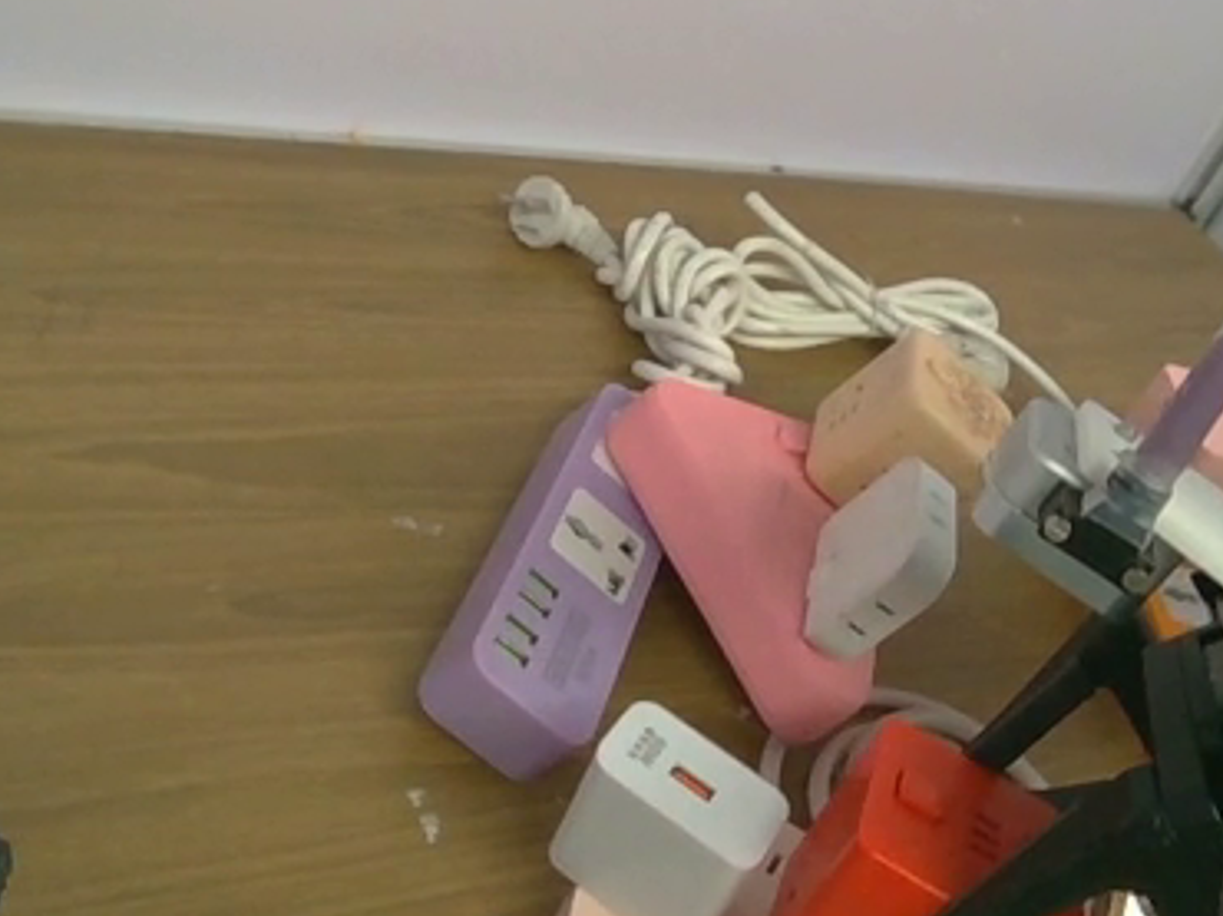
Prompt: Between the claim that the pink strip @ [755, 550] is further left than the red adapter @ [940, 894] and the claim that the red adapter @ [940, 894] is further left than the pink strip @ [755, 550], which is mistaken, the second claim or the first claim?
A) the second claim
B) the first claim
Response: A

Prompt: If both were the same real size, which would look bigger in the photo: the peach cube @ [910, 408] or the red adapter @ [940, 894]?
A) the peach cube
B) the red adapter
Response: B

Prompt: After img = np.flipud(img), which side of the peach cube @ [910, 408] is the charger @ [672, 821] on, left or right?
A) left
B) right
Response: A

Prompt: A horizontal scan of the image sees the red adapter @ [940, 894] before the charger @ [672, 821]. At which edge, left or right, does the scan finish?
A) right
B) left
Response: B

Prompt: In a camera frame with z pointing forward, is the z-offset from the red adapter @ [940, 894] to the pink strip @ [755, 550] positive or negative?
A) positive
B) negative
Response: A

